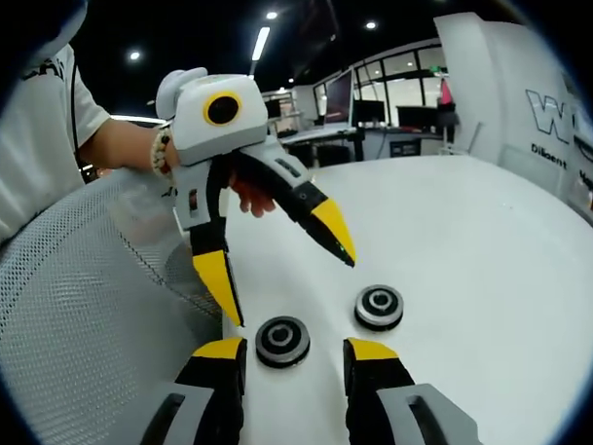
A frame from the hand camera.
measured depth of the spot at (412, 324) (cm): 14.0
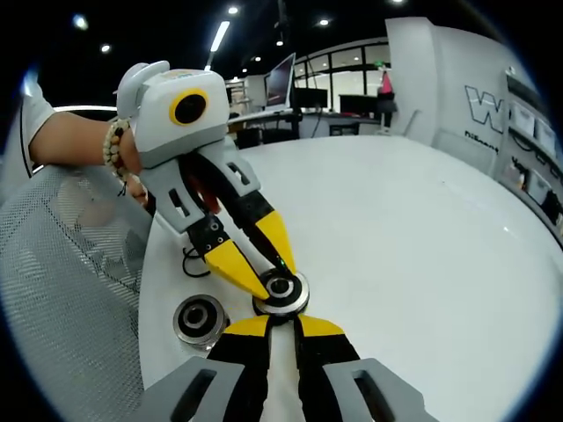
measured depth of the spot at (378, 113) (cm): 185.8
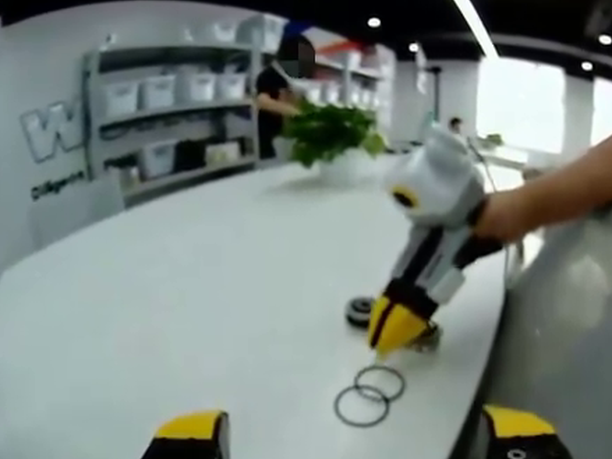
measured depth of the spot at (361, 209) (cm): 71.5
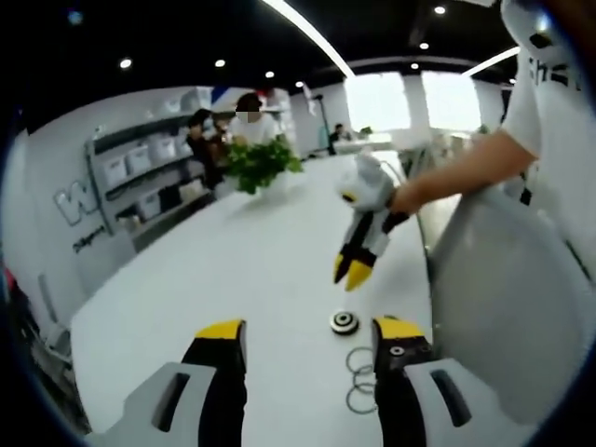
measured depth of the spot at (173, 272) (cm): 52.9
